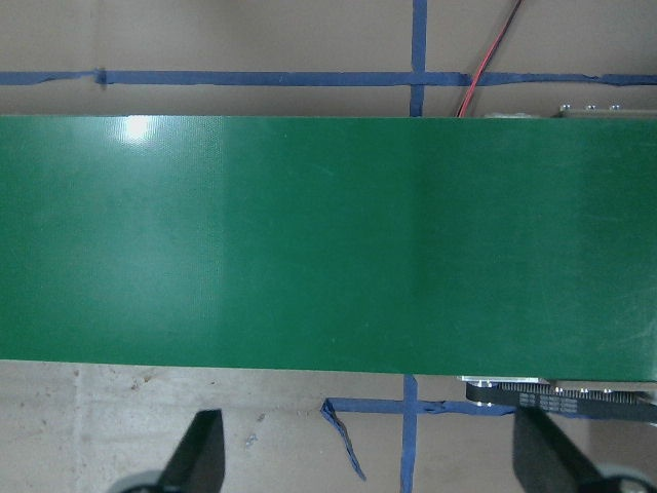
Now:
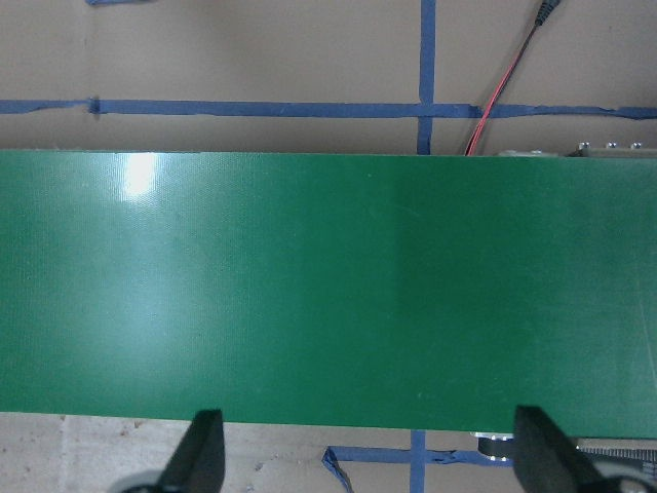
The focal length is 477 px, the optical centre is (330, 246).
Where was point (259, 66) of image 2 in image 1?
[258, 37]
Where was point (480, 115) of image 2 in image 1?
[470, 83]
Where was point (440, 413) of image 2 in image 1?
[430, 357]
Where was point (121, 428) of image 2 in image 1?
[131, 383]
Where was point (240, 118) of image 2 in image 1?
[240, 87]
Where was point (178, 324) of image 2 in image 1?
[185, 277]
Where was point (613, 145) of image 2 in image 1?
[592, 107]
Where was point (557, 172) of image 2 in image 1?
[539, 132]
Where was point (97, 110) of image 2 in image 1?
[103, 81]
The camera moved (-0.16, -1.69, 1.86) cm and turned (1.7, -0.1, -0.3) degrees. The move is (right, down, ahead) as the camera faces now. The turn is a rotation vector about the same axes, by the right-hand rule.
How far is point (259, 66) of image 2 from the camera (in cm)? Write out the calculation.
In image 1: (258, 37)
Lens distortion: small
With the camera's turn undone = (258, 37) rotated by (-1.7, 0.1, 0.3) degrees = (261, 53)
Parallax in y = 53 - 66 = -13 px
Pixels from centre = 53 - 246 = -193 px
Depth = (focal length * move down - pixels from centre * move ahead) / parallax = (477 * (-1.69) - (-193) * 1.86) / (-13) = (-806.13 - (-358.98)) / (-13) = -447.15 / (-13) = 34.4 cm
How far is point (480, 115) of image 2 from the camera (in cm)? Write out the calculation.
In image 1: (470, 83)
Lens distortion: small
With the camera's turn undone = (470, 83) rotated by (-1.7, 0.1, 0.3) degrees = (470, 99)
Parallax in y = 99 - 115 = -16 px
Pixels from centre = 99 - 246 = -147 px
Depth = (focal length * move down - pixels from centre * move ahead) / parallax = (477 * (-1.69) - (-147) * 1.86) / (-16) = (-806.13 - (-273.42)) / (-16) = -532.71 / (-16) = 33.3 cm
